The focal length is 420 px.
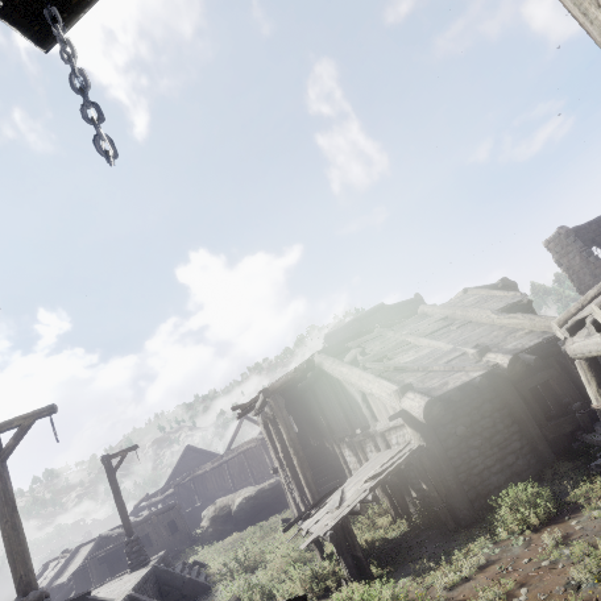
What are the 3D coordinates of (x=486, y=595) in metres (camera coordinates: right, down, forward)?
(2.68, 4.23, 5.77)

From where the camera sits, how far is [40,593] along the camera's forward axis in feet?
26.1

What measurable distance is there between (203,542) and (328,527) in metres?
22.6

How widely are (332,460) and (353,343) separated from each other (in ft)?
18.4

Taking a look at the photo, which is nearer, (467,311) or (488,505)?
(488,505)

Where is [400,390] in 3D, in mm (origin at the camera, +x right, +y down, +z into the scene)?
(2418, 2209, 10027)

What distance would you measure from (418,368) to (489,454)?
2664mm

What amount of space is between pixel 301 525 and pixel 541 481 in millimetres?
5955

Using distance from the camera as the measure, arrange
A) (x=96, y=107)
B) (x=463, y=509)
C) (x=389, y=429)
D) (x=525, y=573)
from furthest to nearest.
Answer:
(x=389, y=429) → (x=463, y=509) → (x=525, y=573) → (x=96, y=107)

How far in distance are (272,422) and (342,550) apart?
815 centimetres

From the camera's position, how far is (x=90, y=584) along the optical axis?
27.6 m

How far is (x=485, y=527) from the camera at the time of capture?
801 centimetres

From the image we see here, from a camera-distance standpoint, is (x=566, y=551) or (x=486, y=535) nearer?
(x=566, y=551)

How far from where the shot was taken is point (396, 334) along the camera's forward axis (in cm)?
1468

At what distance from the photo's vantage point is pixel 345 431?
1505 centimetres

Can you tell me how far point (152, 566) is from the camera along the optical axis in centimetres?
1425

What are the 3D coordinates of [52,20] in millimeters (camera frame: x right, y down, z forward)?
(-747, -840, 1333)

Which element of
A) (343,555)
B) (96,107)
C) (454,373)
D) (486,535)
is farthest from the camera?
(454,373)

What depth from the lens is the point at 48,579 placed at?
27144 millimetres

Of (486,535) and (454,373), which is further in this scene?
(454,373)

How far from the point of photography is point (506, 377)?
10.0m

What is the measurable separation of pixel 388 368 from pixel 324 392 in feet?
15.3

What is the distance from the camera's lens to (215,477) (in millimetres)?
38530
